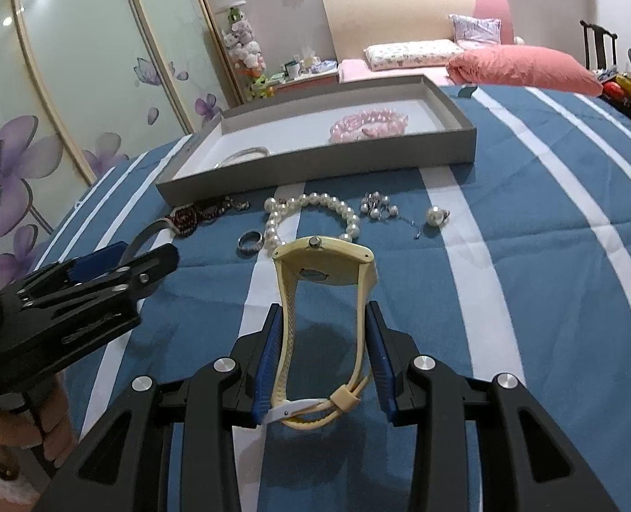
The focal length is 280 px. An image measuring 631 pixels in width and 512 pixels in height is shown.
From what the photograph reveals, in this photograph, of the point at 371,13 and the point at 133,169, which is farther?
the point at 371,13

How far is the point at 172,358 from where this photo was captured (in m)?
0.16

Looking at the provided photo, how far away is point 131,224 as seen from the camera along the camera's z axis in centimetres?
30.2

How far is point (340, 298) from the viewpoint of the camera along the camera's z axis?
166 mm

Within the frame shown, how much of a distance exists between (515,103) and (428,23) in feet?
6.36

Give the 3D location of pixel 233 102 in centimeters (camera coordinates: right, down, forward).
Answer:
(-68.7, -125.0, 200.6)

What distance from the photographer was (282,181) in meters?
0.26

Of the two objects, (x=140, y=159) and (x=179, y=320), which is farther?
(x=140, y=159)

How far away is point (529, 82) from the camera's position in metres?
0.72

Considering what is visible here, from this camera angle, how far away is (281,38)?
1.69m

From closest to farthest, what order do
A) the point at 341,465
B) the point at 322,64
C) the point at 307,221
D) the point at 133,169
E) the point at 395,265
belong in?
the point at 341,465
the point at 395,265
the point at 307,221
the point at 133,169
the point at 322,64

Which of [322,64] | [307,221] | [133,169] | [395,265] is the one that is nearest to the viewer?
[395,265]

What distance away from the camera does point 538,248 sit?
14.5 centimetres

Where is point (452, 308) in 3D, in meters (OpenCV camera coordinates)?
(0.075, 0.030, 0.141)

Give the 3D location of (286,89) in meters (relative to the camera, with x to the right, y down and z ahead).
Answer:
(-0.218, -1.178, 1.747)

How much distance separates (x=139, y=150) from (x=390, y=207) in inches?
53.75

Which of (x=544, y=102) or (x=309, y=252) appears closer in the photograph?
(x=309, y=252)

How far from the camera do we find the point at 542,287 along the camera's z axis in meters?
0.13

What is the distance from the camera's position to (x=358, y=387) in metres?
0.10

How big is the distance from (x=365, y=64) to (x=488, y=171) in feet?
6.16

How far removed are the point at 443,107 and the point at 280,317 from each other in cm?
30.0

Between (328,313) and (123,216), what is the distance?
13.30 inches

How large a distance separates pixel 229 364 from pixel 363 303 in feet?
0.19
